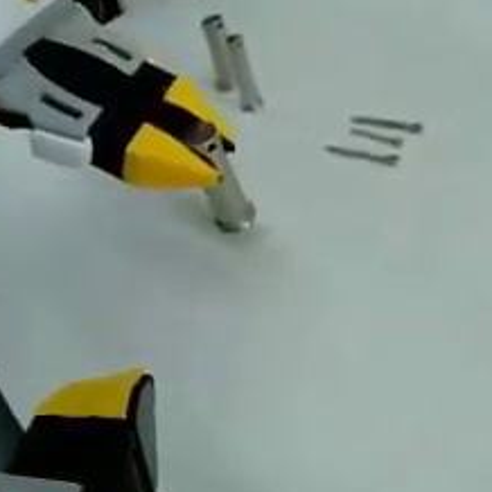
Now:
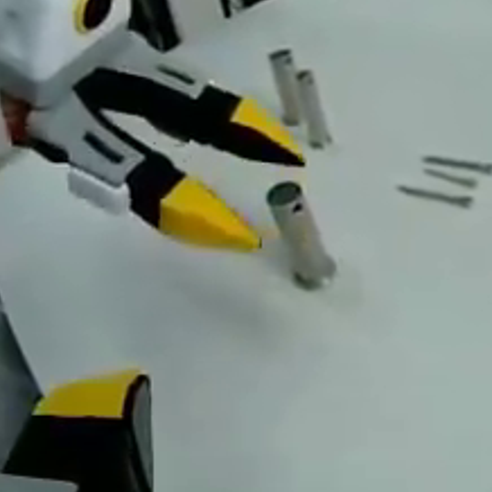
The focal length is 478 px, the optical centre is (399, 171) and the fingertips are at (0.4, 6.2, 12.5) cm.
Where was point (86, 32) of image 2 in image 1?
[34, 0]
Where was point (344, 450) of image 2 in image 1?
[280, 407]
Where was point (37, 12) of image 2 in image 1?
out of view
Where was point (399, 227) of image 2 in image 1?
[328, 187]
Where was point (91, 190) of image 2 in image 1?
[53, 150]
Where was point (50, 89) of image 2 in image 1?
out of view
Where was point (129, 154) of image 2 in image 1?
[87, 109]
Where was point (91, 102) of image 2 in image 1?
[41, 67]
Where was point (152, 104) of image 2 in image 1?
[91, 77]
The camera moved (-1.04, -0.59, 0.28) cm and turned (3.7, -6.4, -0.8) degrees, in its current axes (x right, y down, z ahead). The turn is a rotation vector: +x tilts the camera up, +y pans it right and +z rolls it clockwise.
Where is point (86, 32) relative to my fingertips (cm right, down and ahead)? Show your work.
In image 1: (34, 0)
Lens distortion: too large to triangulate
Depth by eye ≈ 18.2 cm
Right of the camera ≈ -14.6 cm
Down from the camera ≈ -6.5 cm
From the fingertips = (right, down, depth) - fingertips = (-14.6, -6.5, 18.2) - (0.4, 6.2, 12.5) = (-15.0, -12.7, 5.7) cm
If I closed now, would that point be between the fingertips? no
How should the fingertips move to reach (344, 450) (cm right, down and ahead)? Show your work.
In image 1: (280, 407)
Lens distortion: too large to triangulate
Depth by eye ≈ 18.8 cm
Right of the camera ≈ -2.5 cm
Down from the camera ≈ 12.5 cm
From the fingertips = (right, down, depth) - fingertips = (-2.5, 12.5, 18.8) - (0.4, 6.2, 12.5) = (-2.9, 6.3, 6.3) cm
If I closed now, would that point be between the fingertips? no
